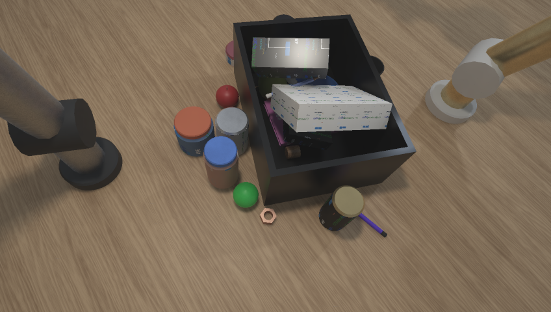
In this picture, how far from the camera is the box near 290,57? Use a full sentence.
The box near 290,57 is at a depth of 26.0 in.
Which of the nut near 271,212 and pixel 215,2 is at the greater distance from the camera? Use a full sentence.
When the nut near 271,212 and pixel 215,2 are compared by camera distance, the farther is pixel 215,2.
What's the camera's distance to pixel 528,246? Use a full sentence.
Pixel 528,246 is at a depth of 28.7 in.
how far between the can near 233,127 and pixel 528,246
Use a full sentence.
Between the can near 233,127 and pixel 528,246, the distance is 29.5 in.
Could you estimate how far the can near 233,127 is from the camera? Use a full sentence.
Relative to the camera, the can near 233,127 sits at a depth of 26.1 in.
What's the distance to pixel 178,136 from the camera position? Use a full sentence.
The distance between the camera and pixel 178,136 comes out to 26.6 in.
Estimate the distance from the camera to pixel 42,274. Use a full sentence.
Looking through the camera, pixel 42,274 is about 23.4 in away.
Give an estimate of the distance between the nut near 271,212 and pixel 215,2. Use a full sentence.
A straight line from the nut near 271,212 to pixel 215,2 would be 28.5 in long.
